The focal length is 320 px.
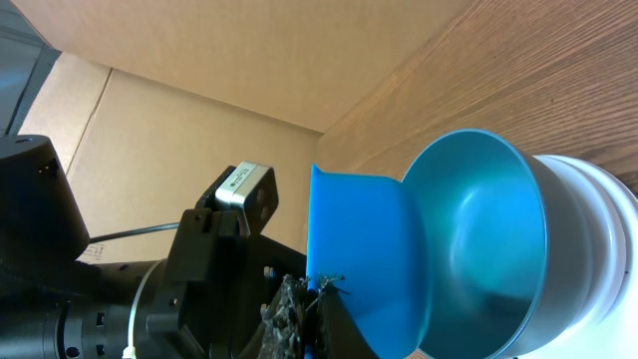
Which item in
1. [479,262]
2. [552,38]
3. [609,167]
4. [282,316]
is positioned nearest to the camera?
[282,316]

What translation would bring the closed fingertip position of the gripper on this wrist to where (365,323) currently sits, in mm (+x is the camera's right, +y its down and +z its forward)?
(17, 15, 16)

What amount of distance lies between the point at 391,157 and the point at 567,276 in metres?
0.392

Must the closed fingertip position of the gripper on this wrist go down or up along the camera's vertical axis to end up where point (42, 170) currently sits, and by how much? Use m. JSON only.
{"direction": "up", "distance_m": 0.038}

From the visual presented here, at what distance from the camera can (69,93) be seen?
904 mm

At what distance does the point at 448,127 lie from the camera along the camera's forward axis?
0.422m

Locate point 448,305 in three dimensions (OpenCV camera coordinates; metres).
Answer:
(0.114, 0.111, 0.279)

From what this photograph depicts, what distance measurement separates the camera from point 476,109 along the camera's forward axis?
0.380m

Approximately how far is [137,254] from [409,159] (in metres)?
0.734

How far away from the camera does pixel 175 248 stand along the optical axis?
145 mm

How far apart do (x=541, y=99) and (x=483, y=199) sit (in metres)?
0.115

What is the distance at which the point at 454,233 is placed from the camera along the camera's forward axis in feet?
0.998

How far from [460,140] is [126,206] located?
903mm

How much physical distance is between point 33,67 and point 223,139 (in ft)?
10.846

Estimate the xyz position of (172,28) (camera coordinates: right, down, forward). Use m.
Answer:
(-0.279, -0.291, 0.624)

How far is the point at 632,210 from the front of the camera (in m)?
0.201

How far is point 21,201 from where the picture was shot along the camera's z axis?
0.135 metres

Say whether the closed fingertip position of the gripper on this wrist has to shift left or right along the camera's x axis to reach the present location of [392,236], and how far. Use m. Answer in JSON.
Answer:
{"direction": "right", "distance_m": 0.028}

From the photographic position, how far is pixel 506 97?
1.111ft

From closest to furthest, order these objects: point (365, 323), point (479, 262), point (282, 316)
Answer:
1. point (282, 316)
2. point (365, 323)
3. point (479, 262)

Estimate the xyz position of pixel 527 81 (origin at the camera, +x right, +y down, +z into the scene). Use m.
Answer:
(0.210, -0.096, 0.319)

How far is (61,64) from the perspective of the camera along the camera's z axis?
92.1cm

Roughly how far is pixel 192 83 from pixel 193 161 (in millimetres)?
232

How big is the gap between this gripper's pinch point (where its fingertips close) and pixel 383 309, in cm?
3.2

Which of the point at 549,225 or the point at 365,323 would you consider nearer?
the point at 365,323

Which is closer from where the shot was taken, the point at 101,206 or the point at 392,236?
the point at 392,236
